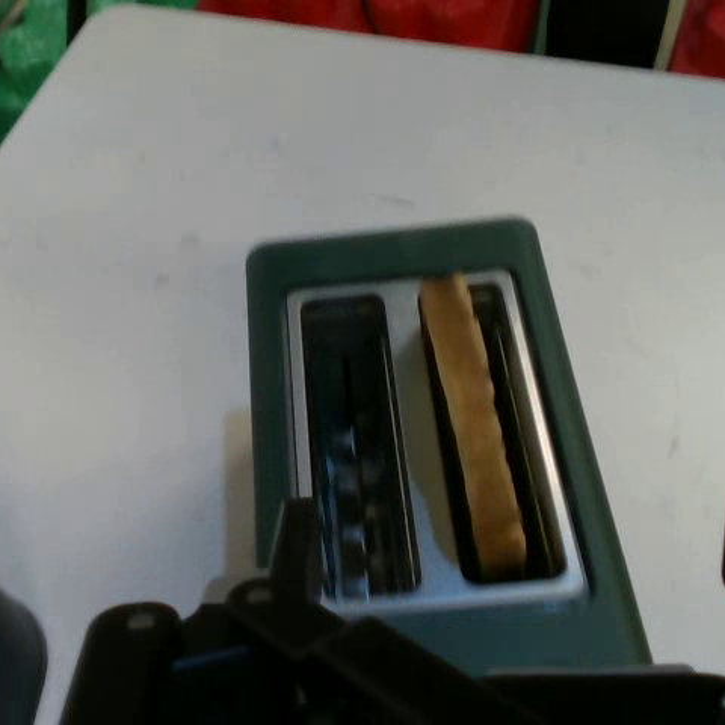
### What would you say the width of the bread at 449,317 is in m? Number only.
0.015

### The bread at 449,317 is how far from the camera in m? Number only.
0.335

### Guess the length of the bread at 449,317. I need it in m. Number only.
0.112

